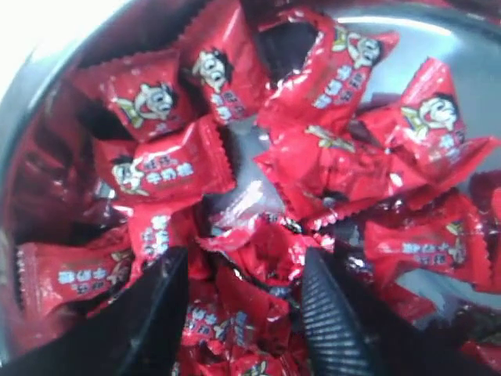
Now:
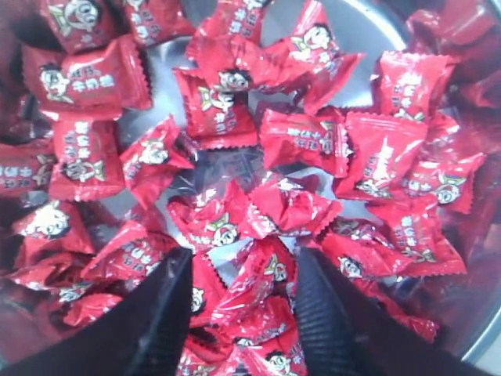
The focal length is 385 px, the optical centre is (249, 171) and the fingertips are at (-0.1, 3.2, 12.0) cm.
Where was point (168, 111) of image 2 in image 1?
[255, 191]
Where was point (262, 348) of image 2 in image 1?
out of view
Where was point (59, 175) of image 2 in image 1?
[138, 274]
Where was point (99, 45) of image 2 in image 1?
[175, 129]
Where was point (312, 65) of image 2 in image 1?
[428, 150]
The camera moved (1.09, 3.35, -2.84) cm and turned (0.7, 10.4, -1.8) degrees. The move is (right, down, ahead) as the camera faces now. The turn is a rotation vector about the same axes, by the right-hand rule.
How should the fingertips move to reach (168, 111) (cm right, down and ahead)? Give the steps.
Same point in image 1: (255, 191)
Lens distortion: small
Without the rotation = (255, 191) rotated by (-0.7, -10.4, 1.8) degrees = (184, 195)
Parallax in y = 195 - 111 = 84 px
Pixels from centre = 195 - 171 = 24 px
Depth = (focal length · move down - pixels from centre · move ahead) / parallax = (385 · 3.35 - 24 · (-2.84)) / 84 = (1289.75 - (-68.16)) / 84 = 1357.91 / 84 = 16.2 cm
Right of the camera = (x - centre x) · depth / focal length = (168 - 249) · 16.2 / 385 = -3.4 cm
Down from the camera = (y - centre y) · depth / focal length = (111 - 171) · 16.2 / 385 = -2.5 cm
From the fingertips = (right, down, depth) - fingertips = (-3.4, -2.5, 16.2) - (-0.1, 3.2, 12.0) = (-3.3, -5.7, 4.2) cm
Would closing now pinch that exact spot? no
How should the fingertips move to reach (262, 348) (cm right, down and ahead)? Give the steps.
Same point in image 1: out of view, so can't triangulate
Estimated depth ≈ 18.0 cm
Right of the camera = (x - centre x) · depth / focal length = (262 - 249) · 18.0 / 385 = 0.6 cm
Down from the camera = (y - centre y) · depth / focal length = (348 - 171) · 18.0 / 385 = 8.3 cm
From the fingertips = (right, down, depth) - fingertips = (0.6, 8.3, 18.0) - (-0.1, 3.2, 12.0) = (0.7, 5.1, 6.0) cm
Would closing now pinch that exact spot? no
